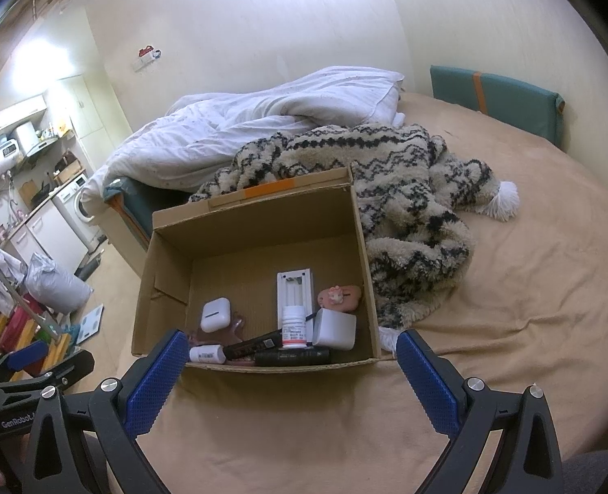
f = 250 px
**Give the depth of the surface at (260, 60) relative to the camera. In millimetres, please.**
About 1299 millimetres from the camera.

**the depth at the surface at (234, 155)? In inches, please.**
23.6 inches.

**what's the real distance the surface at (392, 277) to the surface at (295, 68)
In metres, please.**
Estimated: 1.635 metres.

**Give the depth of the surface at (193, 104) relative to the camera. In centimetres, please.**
Roughly 114.9 centimetres from the viewpoint.

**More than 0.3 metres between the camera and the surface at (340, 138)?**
Yes.

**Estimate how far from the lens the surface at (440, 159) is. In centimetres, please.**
Around 47.1 centimetres.

